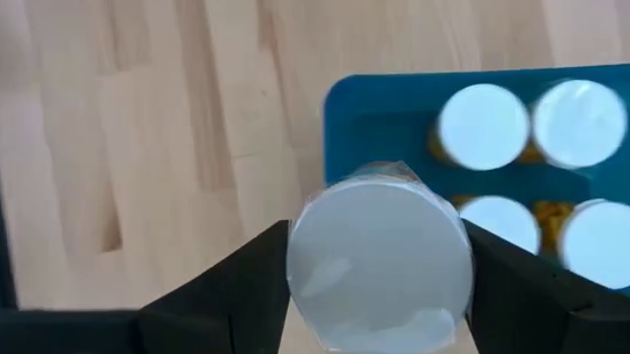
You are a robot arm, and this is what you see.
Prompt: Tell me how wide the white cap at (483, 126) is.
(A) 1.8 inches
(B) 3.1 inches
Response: A

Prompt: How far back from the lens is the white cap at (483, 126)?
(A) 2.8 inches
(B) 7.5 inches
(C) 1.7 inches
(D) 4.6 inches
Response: B

